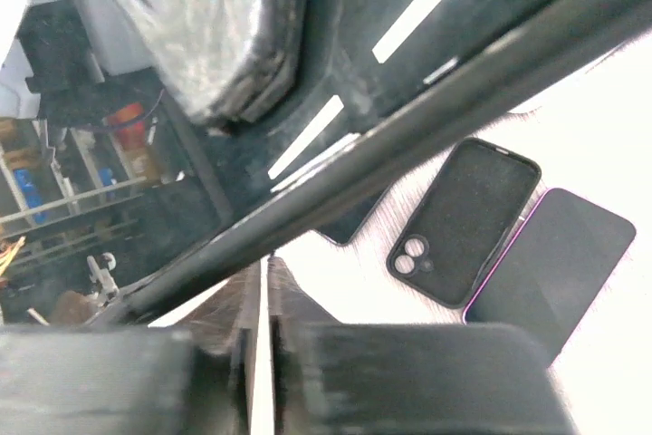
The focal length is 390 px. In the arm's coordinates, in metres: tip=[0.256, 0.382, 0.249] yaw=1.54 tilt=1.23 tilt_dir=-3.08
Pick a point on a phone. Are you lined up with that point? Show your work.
Phone: pixel (543, 283)
Where the gripper would land, going straight down: (329, 315)
Gap right in the picture ~ 0.176 m
Gap up in the picture ~ 0.020 m
Picture right, in the arm's axes = (cos(yaw), sin(yaw)) = (cos(1.54), sin(1.54)) = (0.031, 1.000)
Picture up, in the arm's axes = (-sin(yaw), cos(yaw)) = (-1.000, 0.031)
Move = gap right * picture right + gap up * picture up = 0.176 * (0.031, 1.000) + 0.020 * (-1.000, 0.031) = (-0.015, 0.177) m
Goal = tip + move = (0.256, 0.382) + (-0.015, 0.177) = (0.241, 0.559) m
Distance to move = sqrt((-0.015)**2 + 0.177**2) = 0.178 m
Lined up (within 0.02 m)? 0.178 >= 0.02, so no
